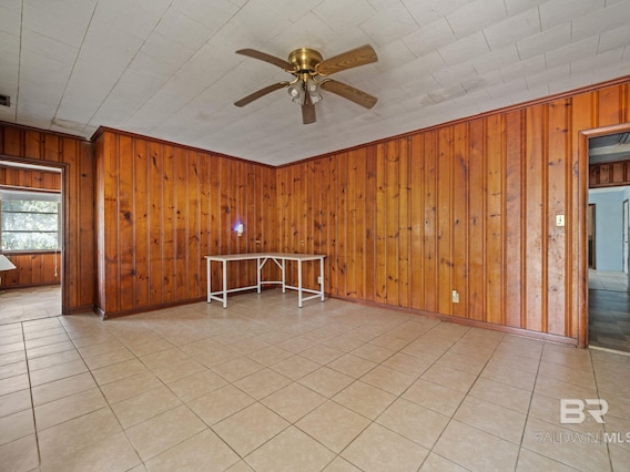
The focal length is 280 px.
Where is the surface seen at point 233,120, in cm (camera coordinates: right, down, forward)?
(-103, -146, 358)

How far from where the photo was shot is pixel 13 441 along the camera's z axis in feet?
5.19

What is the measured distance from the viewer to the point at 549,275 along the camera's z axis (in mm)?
2994

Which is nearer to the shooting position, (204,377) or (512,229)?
(204,377)

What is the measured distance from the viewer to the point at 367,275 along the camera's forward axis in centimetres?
454

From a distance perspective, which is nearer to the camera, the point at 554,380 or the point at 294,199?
the point at 554,380

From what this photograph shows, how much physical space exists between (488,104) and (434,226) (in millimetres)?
1520

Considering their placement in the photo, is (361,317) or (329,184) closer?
(361,317)

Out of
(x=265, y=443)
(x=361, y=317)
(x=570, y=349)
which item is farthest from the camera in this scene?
(x=361, y=317)

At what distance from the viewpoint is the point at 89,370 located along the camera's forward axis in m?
2.39

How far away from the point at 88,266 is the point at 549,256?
236 inches

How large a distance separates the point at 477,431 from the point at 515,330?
2009 millimetres

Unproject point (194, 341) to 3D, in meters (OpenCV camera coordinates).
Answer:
(-1.28, 1.13, 3.03)

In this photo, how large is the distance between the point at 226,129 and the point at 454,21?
2.91 metres

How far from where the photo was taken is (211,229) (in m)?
5.03

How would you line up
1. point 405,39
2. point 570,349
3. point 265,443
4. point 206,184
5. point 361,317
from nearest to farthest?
point 265,443 → point 405,39 → point 570,349 → point 361,317 → point 206,184

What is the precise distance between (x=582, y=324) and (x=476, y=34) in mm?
2856

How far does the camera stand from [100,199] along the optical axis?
158 inches

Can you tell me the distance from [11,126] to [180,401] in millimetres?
4326

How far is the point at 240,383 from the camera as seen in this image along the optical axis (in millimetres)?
2171

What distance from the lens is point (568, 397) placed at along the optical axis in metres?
1.97

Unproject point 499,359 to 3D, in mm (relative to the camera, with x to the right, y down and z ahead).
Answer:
(1670, 1117, 2564)

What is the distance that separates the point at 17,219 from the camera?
20.7 feet
